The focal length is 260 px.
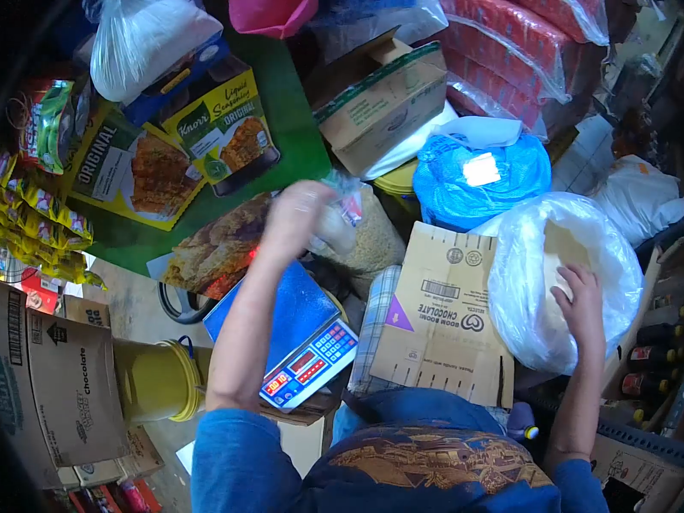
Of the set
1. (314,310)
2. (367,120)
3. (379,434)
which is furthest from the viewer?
(314,310)

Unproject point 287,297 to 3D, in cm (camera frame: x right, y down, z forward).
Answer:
(-12.3, 9.0, 57.5)

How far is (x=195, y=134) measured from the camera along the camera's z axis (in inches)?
12.38

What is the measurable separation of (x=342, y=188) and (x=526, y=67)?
53.9cm

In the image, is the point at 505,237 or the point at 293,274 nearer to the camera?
the point at 505,237

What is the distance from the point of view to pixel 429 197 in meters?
0.540

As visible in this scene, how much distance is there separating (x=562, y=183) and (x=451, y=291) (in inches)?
40.85

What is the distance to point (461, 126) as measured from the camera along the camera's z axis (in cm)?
54.3

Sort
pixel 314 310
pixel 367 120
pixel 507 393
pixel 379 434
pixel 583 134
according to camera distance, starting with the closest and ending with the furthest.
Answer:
pixel 379 434 → pixel 507 393 → pixel 367 120 → pixel 314 310 → pixel 583 134

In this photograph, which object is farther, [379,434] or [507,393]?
[507,393]

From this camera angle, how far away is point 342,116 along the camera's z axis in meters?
0.471

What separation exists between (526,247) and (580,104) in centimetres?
90.1

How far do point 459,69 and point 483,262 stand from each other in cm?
54.2

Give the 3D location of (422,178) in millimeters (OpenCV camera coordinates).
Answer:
(171, -172, 535)

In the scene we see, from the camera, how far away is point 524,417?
20.45 inches

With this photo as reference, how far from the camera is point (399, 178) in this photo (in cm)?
72.5

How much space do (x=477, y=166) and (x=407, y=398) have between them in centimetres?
50.0

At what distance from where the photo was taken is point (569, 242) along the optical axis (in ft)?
1.345

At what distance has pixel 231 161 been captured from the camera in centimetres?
39.5

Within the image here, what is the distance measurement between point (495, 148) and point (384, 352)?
0.528 m

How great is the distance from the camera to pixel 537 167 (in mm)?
481

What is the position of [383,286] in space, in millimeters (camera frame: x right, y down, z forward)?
(82, 59, 521)

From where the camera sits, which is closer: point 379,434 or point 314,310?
point 379,434
